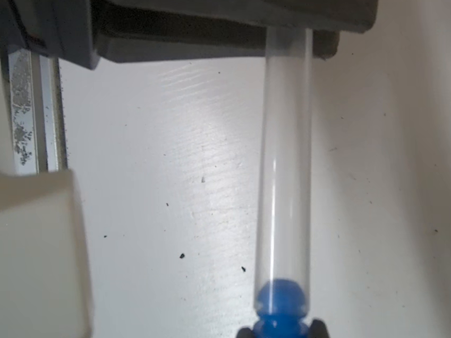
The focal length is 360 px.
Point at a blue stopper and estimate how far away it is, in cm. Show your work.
Pixel: (279, 330)
Edges: (254, 332), (307, 332)
Apparent size = 307 - 254 = 53 px
Real size ≈ 1.3 cm
Depth = focal length · real size / apparent size = 360 · 1.3 / 53 = 8.8 cm
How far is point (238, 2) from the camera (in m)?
0.093
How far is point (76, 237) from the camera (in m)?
0.065
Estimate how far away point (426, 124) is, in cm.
19.2
